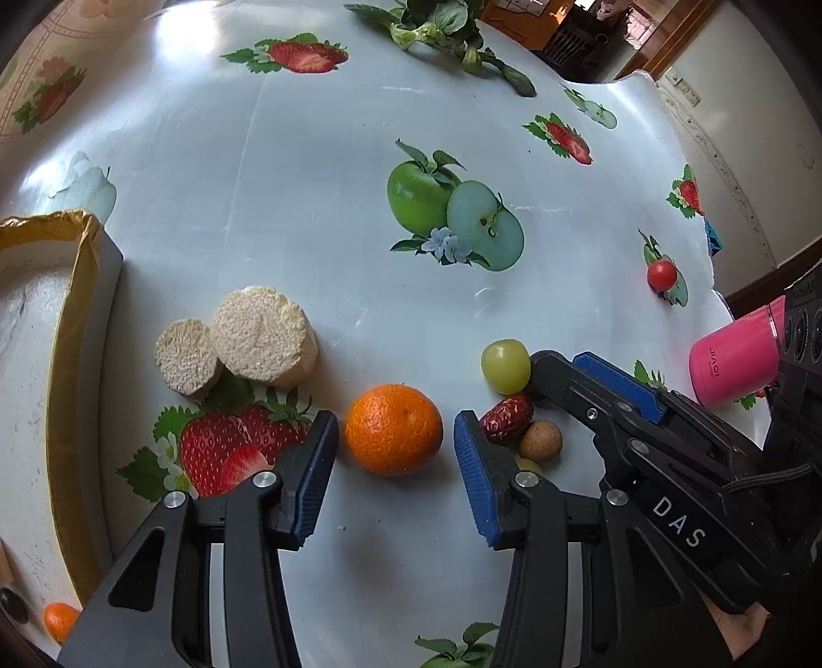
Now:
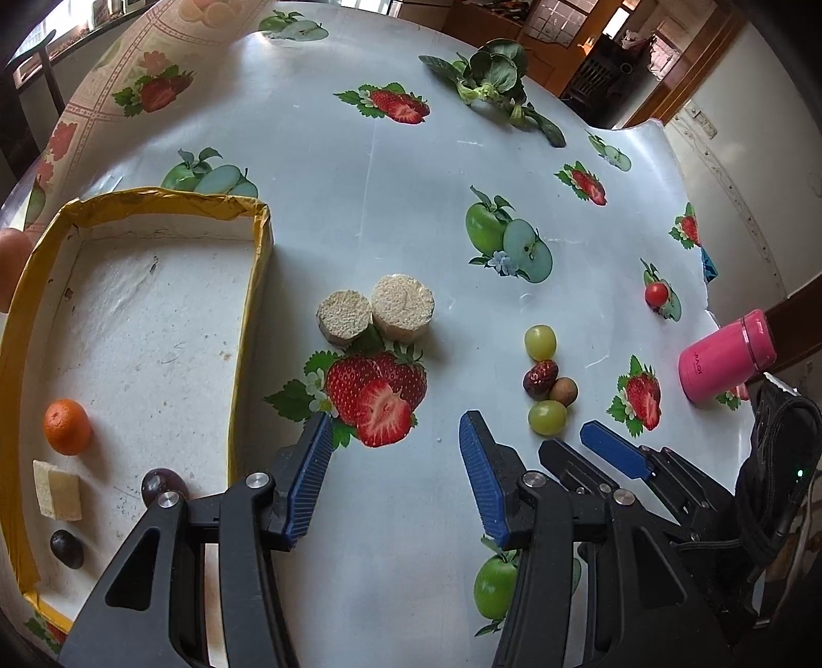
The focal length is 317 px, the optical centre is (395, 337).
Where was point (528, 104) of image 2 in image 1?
[486, 49]
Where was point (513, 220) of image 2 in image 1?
[462, 183]
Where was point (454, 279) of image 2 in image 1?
[367, 276]
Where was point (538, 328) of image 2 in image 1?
[502, 345]
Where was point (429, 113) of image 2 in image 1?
[346, 60]
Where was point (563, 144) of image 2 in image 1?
[533, 94]
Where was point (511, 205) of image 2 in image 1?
[460, 163]
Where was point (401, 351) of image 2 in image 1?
[278, 401]
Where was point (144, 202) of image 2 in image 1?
[6, 234]
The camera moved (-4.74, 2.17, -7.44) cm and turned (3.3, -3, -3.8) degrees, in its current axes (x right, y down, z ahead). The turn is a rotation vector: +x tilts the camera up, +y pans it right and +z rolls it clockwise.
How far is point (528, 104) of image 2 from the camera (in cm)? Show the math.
In image 1: (486, 49)
Lens distortion: too large to triangulate
Estimated depth ≈ 31.1 cm
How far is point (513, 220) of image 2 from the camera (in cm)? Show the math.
In image 1: (462, 183)
Lens distortion: too large to triangulate
Estimated depth ≈ 25.2 cm
